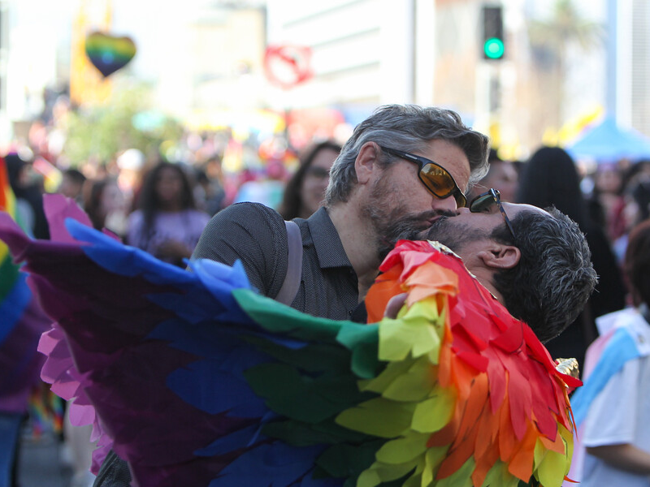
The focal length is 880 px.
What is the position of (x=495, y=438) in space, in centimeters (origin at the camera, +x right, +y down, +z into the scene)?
(31, 35, 158)

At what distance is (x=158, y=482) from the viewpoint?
151 centimetres

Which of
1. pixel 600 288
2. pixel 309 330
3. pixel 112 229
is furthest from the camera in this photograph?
pixel 112 229

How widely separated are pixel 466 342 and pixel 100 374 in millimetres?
625

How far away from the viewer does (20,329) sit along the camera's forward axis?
4.33m

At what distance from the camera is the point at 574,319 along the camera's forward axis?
204cm

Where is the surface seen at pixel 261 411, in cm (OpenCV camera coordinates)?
(-11, 29, 153)

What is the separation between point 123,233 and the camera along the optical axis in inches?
276

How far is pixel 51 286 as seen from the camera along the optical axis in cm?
138

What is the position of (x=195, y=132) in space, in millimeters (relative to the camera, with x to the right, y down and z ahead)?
(-5626, -4815, 38005)

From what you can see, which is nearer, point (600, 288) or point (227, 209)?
point (227, 209)

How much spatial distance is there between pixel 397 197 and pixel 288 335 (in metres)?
0.75

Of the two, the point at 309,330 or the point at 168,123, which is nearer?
the point at 309,330

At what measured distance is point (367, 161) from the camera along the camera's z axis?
214cm

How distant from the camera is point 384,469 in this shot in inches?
60.0

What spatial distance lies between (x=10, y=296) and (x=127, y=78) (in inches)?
1449

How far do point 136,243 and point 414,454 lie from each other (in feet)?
14.8

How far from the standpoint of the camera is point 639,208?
8.31 meters

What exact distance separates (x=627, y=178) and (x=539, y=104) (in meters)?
44.3

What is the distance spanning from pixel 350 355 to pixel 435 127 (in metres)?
0.87

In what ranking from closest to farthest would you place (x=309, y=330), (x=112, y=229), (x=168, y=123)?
(x=309, y=330) → (x=112, y=229) → (x=168, y=123)

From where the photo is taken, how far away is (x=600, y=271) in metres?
4.04

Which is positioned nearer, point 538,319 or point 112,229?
point 538,319
